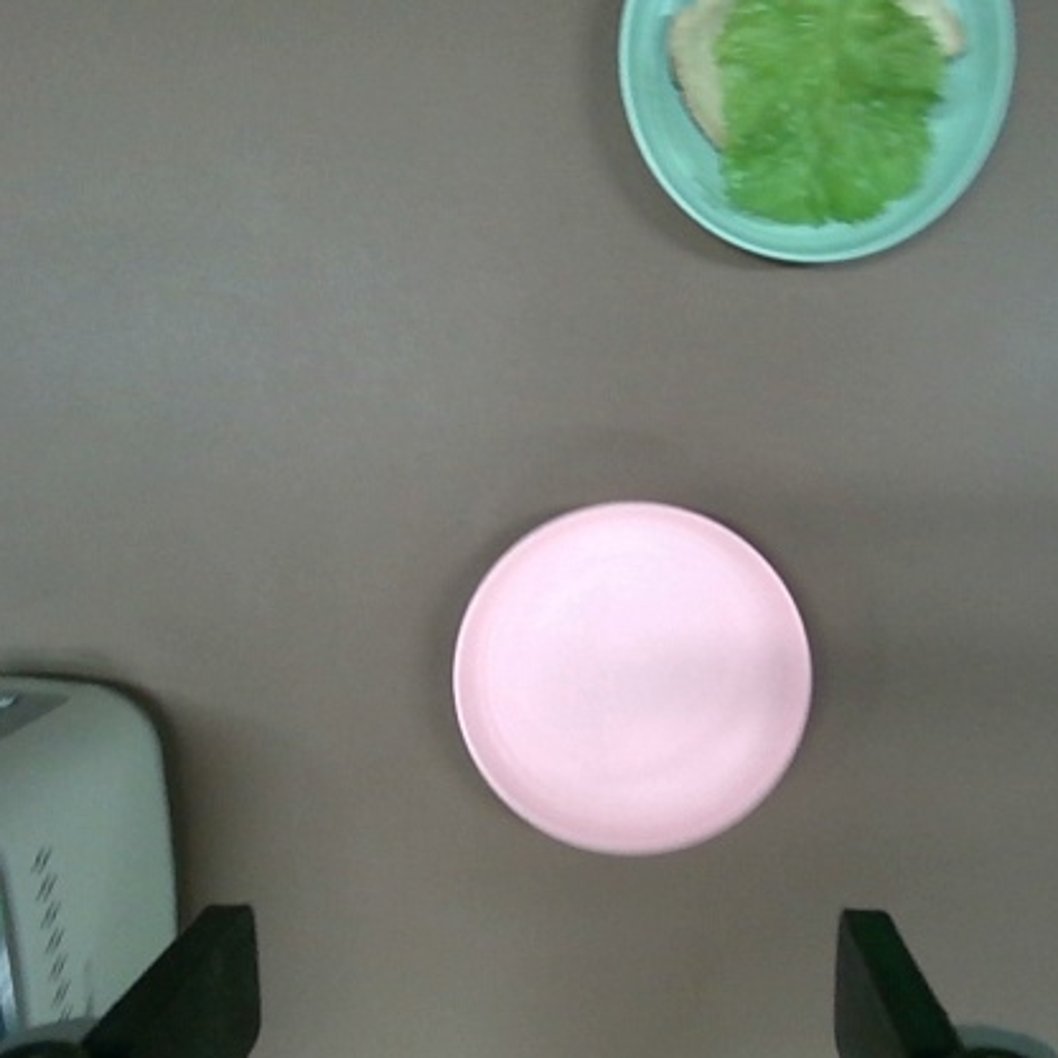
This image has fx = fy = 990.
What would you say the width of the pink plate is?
Around 20.3 centimeters
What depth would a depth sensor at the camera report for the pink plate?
Around 57.3 centimeters
